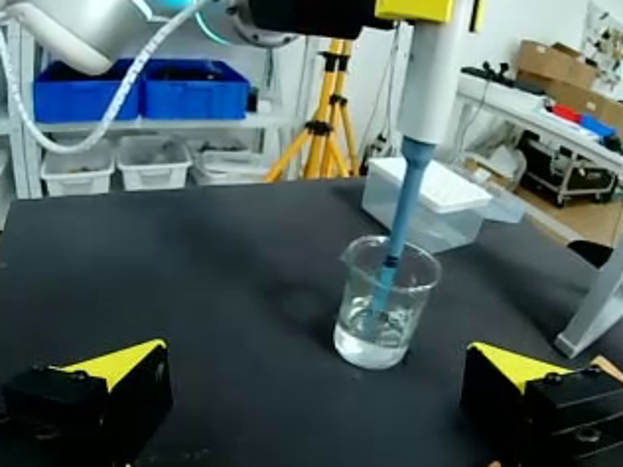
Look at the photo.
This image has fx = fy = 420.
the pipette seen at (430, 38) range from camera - 19.1 centimetres
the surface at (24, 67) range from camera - 115.6 centimetres
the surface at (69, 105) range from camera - 126.5 centimetres
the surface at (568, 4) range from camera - 289.9 centimetres
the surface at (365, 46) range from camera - 227.8 centimetres
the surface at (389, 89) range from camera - 250.0 centimetres
